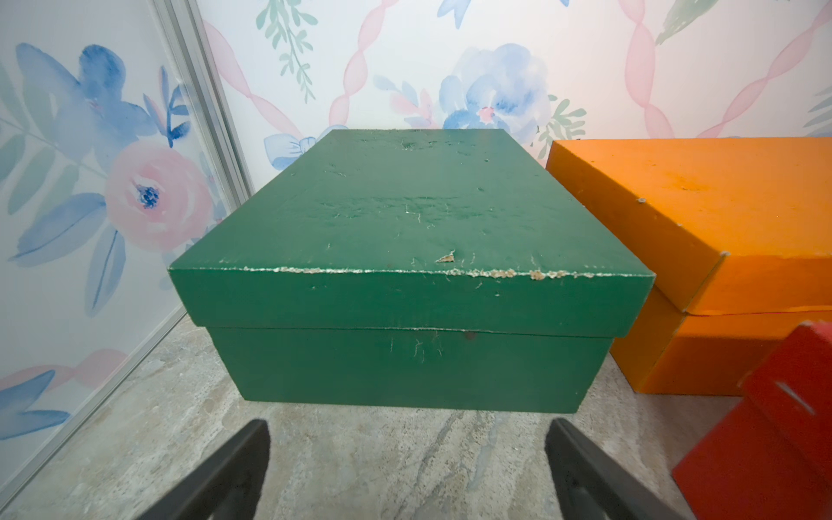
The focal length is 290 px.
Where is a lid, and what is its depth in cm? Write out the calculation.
Pixel: (408, 228)
Edges: (219, 224), (613, 235)
Apparent span = sqrt((613 - 219)**2 + (235 - 224)**2) = 394 px
Actual span ~ 23.8 cm
Distance = focal length * actual span / apparent span = 290 * 23.8 / 394 = 17.5 cm
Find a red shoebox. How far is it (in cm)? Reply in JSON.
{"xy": [755, 472], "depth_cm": 13.1}
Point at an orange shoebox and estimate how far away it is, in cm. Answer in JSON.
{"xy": [717, 208], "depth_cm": 19.0}
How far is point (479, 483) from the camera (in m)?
0.174
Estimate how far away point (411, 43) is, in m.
0.377
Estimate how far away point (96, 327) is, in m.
0.282
